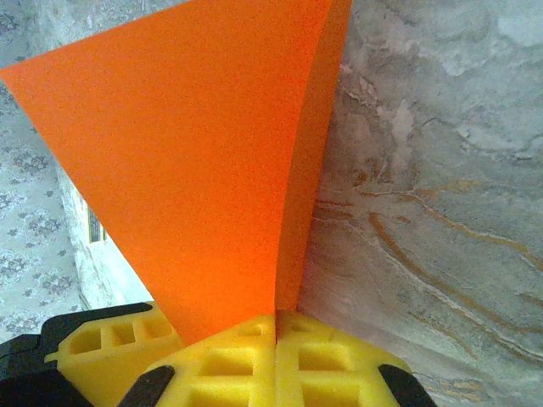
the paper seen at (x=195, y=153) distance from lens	0.10 m
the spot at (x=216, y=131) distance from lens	0.10 m
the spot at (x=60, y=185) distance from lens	0.55 m
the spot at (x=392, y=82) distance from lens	0.08 m
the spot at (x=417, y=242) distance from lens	0.09 m
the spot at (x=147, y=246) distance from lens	0.11 m
